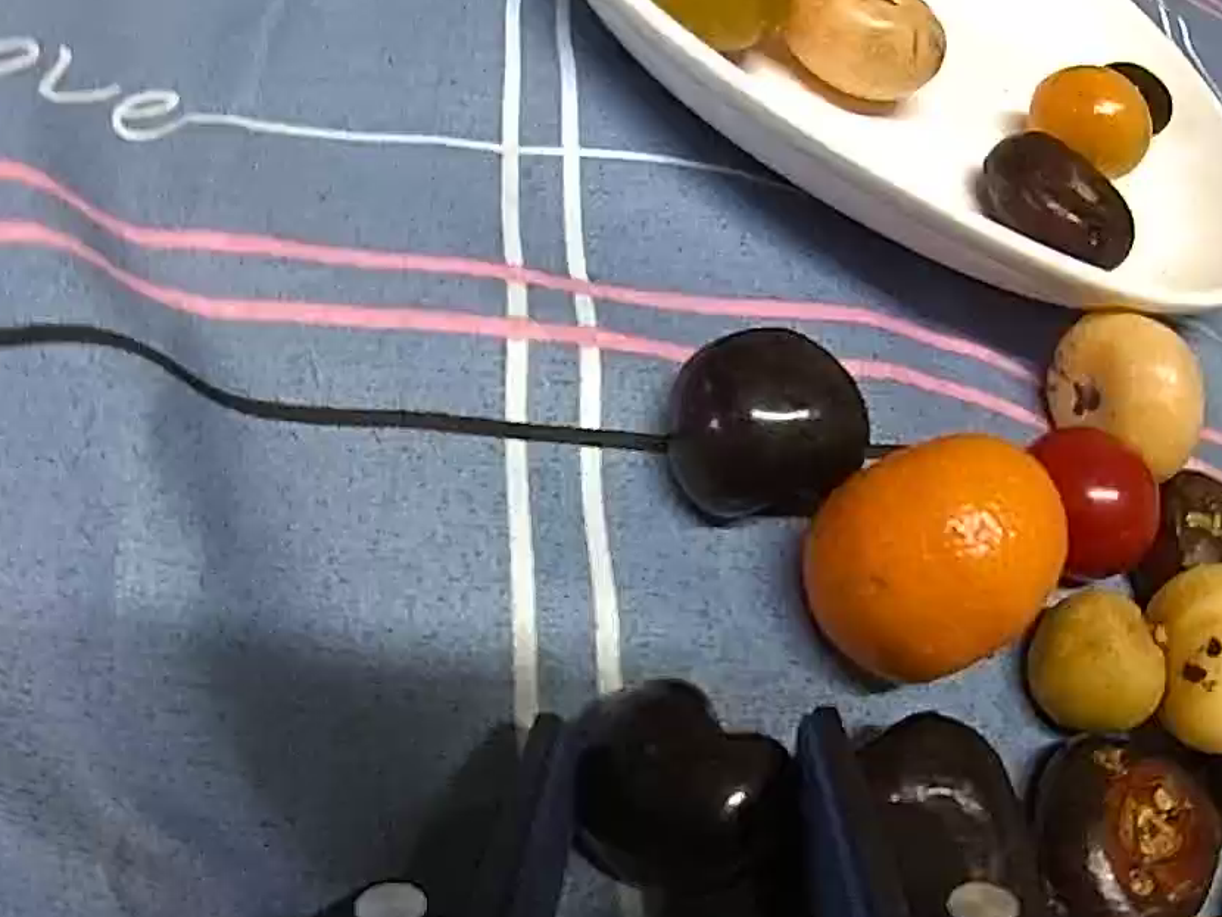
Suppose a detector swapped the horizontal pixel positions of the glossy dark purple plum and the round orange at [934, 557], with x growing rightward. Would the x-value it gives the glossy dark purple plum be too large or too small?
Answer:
too large
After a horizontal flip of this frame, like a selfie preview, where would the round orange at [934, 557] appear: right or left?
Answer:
left
